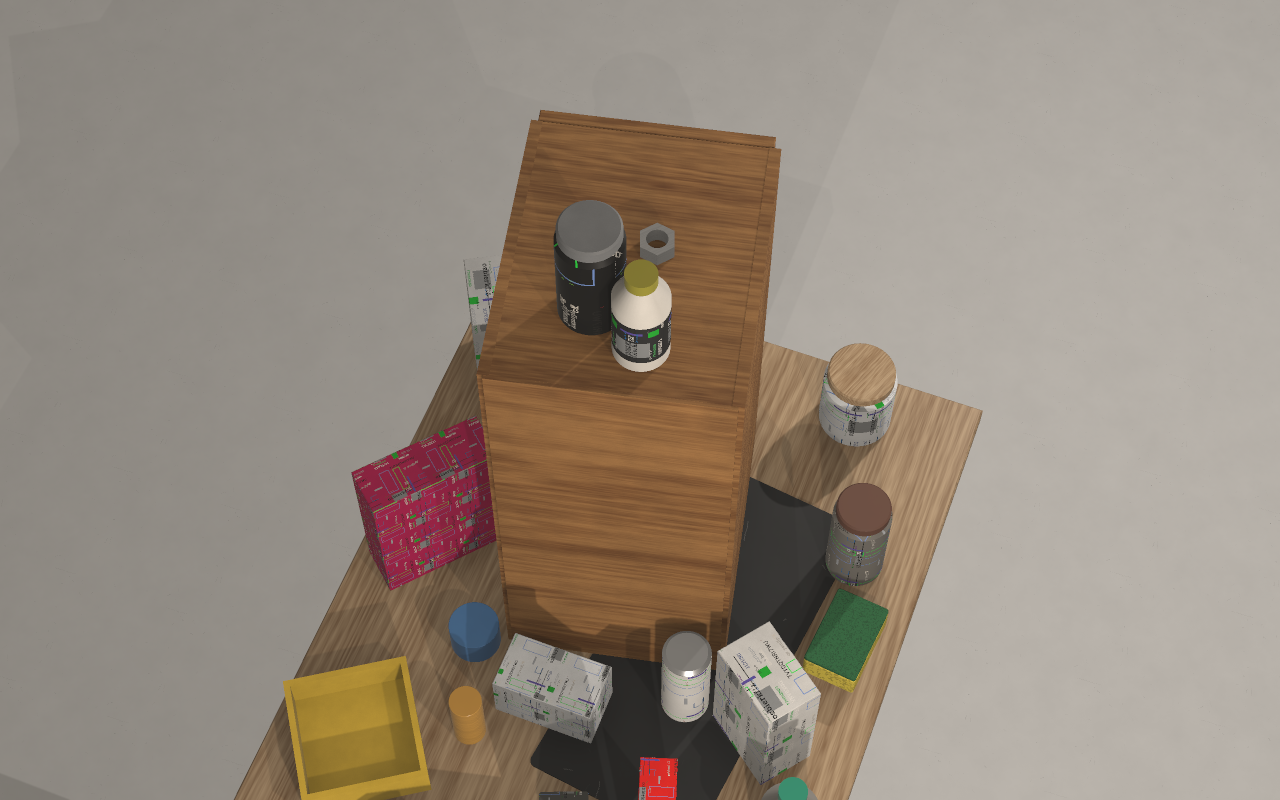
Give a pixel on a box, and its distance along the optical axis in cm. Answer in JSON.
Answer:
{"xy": [552, 687], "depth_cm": 240.2}

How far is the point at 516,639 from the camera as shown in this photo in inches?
95.70

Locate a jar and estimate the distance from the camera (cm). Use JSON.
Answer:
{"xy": [588, 264], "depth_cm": 193.4}

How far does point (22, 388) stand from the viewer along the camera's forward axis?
3614 millimetres

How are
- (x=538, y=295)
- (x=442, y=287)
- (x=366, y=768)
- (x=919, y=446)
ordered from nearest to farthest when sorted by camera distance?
(x=538, y=295) < (x=366, y=768) < (x=919, y=446) < (x=442, y=287)

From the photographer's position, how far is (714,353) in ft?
6.644

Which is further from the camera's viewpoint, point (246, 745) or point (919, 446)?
point (246, 745)

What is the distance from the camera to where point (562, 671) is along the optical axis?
2.411 m

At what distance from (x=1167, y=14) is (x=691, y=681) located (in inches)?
84.13

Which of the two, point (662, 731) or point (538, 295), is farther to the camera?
point (662, 731)

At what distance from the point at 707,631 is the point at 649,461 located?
1.210 feet

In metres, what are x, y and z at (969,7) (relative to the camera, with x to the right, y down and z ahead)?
(0.598, -0.713, 4.027)

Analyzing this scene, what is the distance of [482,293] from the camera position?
8.336 feet

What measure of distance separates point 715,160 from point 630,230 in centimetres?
11.6

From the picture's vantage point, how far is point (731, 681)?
2322mm

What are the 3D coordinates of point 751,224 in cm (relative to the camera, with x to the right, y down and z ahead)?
(10.6, -16.6, 209.8)

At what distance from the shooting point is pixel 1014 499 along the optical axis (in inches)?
138.22

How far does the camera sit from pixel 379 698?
97.32 inches

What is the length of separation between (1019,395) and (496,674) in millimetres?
1459
